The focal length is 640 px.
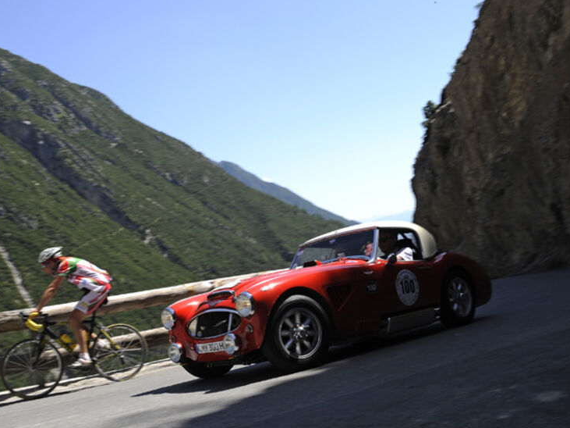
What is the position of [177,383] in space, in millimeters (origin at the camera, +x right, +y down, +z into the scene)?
(-1243, 1950, 7340)

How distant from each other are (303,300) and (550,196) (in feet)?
50.0

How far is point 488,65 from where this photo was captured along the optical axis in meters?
24.6

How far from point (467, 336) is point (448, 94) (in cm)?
2306

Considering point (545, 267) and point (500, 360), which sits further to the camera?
point (545, 267)

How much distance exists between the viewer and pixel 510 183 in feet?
70.6

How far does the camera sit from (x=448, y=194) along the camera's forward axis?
28024 millimetres

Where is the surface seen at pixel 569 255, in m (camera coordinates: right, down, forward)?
(8.04, 1.16, 18.01)

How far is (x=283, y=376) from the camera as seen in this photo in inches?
243

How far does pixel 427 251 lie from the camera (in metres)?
8.06

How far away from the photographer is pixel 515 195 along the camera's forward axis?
21119mm

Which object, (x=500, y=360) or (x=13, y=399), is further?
(x=13, y=399)

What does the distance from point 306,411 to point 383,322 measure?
9.19ft

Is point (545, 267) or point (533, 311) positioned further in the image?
point (545, 267)

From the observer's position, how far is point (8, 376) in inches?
318

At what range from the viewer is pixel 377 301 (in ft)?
22.6

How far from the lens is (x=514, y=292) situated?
38.4 feet

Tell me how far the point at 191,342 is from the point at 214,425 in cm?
245

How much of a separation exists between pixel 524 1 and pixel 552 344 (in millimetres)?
19420

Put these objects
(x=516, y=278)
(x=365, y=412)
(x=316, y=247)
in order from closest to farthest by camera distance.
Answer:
(x=365, y=412), (x=316, y=247), (x=516, y=278)

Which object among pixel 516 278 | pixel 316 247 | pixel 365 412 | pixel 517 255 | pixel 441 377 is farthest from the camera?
pixel 517 255

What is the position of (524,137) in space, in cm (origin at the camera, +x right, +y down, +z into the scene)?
(780, -250, 2076)

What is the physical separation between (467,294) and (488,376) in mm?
3843
